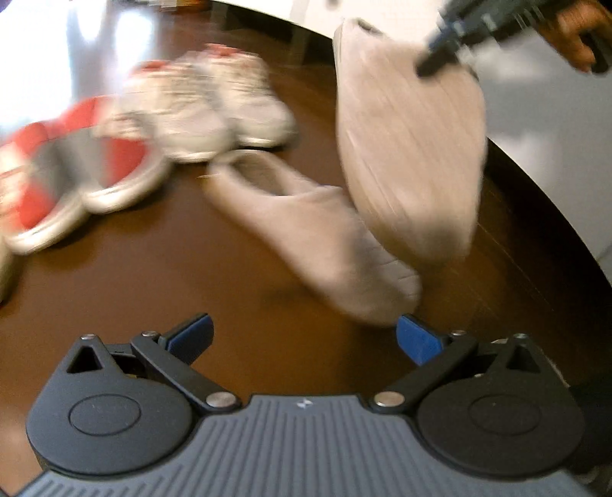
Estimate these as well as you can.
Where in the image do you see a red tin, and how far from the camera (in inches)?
No red tin in view, so I can't say.

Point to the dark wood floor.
column 171, row 275

